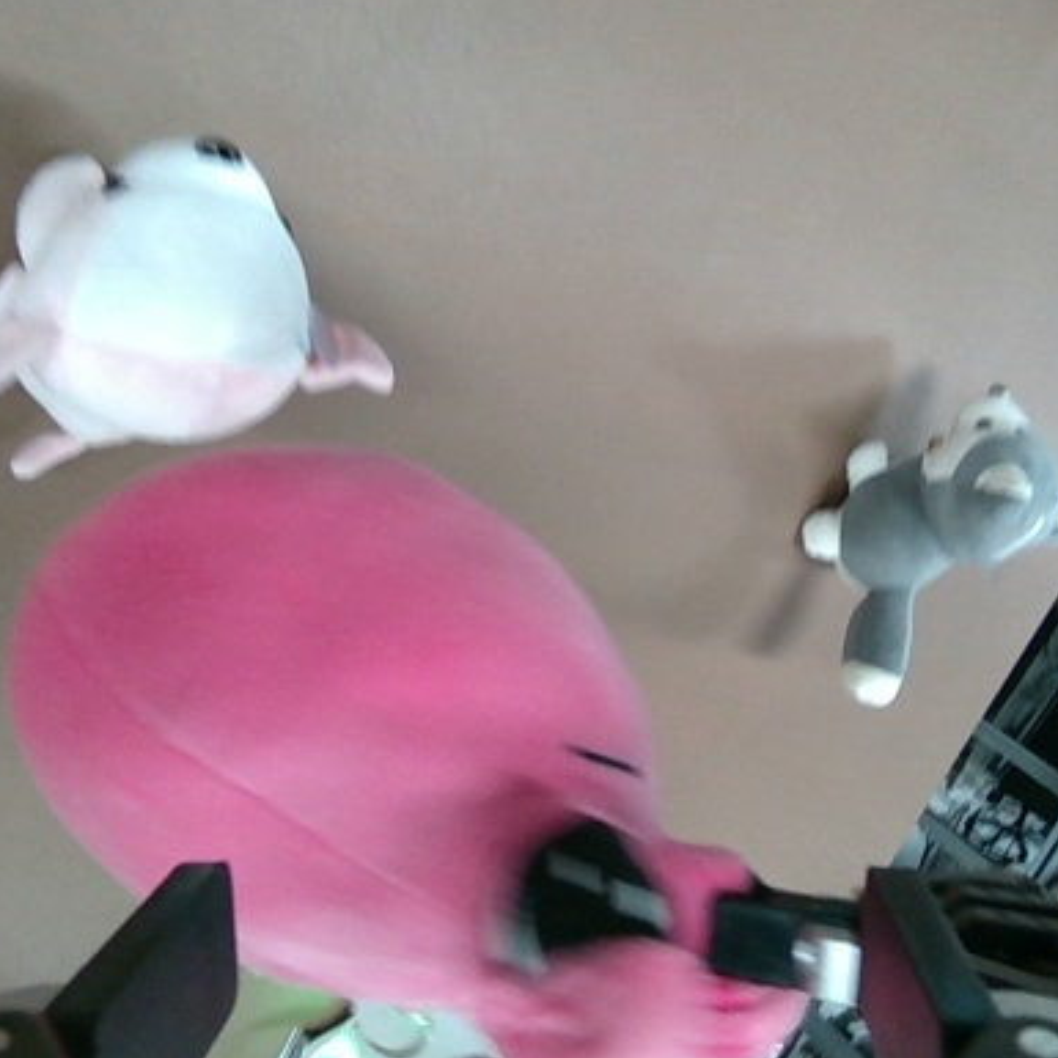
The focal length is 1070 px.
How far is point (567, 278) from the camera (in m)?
0.649
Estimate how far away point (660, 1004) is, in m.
0.273
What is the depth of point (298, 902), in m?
0.274
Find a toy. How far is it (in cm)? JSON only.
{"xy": [303, 707], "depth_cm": 28.1}
